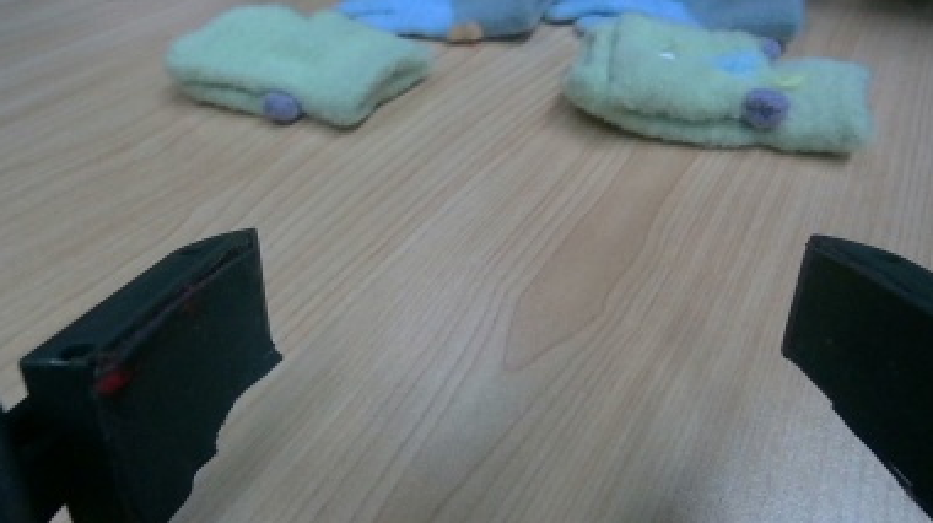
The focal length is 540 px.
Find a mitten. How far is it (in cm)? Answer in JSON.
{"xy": [276, 65], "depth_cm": 23.8}
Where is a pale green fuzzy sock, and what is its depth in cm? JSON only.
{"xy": [688, 84], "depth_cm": 20.4}
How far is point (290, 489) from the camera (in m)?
0.121
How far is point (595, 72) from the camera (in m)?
0.211
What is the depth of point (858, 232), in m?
0.174
